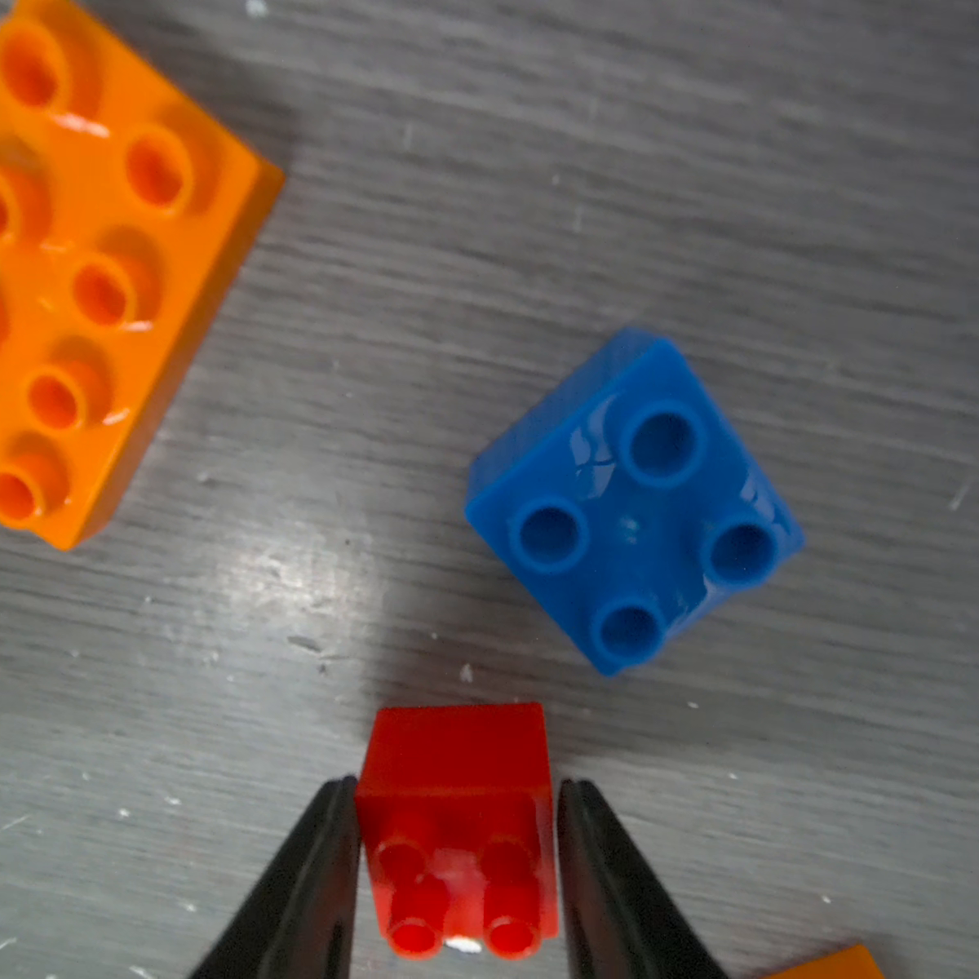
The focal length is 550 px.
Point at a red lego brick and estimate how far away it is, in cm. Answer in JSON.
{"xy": [456, 773], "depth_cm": 8.7}
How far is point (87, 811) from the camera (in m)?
0.118
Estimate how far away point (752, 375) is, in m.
0.080
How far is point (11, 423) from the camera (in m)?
0.080
